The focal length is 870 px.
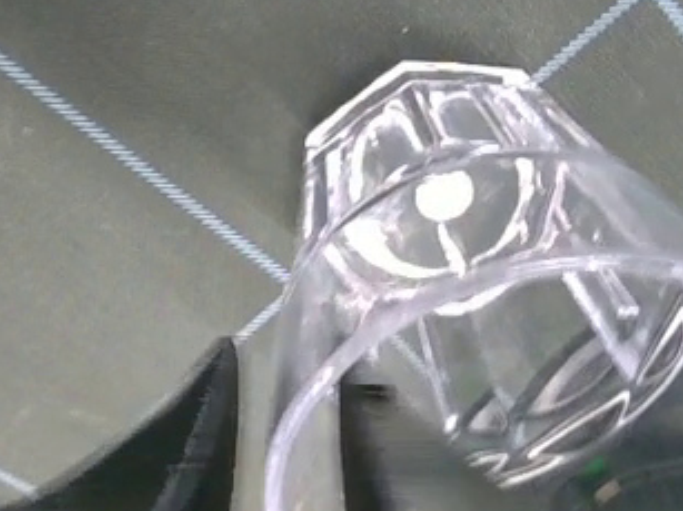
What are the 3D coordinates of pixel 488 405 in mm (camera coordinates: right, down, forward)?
(28, 28, 165)

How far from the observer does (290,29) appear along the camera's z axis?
18.1 centimetres

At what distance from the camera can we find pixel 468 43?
18.6 centimetres

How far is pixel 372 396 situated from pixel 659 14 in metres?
0.115

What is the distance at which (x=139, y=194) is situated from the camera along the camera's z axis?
0.651ft

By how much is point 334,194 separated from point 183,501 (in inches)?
4.05

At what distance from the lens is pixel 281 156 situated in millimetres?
197

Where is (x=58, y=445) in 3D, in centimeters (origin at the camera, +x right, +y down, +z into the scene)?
(-7.9, 5.3, 23.9)

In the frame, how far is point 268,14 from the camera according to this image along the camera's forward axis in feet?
0.585

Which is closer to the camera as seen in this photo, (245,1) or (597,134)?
(245,1)

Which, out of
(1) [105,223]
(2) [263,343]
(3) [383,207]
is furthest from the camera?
(2) [263,343]

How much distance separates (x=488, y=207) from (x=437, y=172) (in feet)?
0.038

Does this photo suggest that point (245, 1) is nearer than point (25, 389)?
Yes

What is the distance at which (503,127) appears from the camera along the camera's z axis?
0.175 metres

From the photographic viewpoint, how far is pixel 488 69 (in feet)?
0.619

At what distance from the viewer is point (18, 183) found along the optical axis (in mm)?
194

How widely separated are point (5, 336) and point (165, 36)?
9.1 cm

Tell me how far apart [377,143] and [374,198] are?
0.056 feet

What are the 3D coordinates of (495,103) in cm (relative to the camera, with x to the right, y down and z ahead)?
(3.1, -3.1, 18.1)

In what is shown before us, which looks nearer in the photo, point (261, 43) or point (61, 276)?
point (261, 43)

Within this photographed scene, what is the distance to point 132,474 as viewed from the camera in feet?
0.293

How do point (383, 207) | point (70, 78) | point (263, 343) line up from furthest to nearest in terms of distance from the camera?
point (263, 343), point (70, 78), point (383, 207)
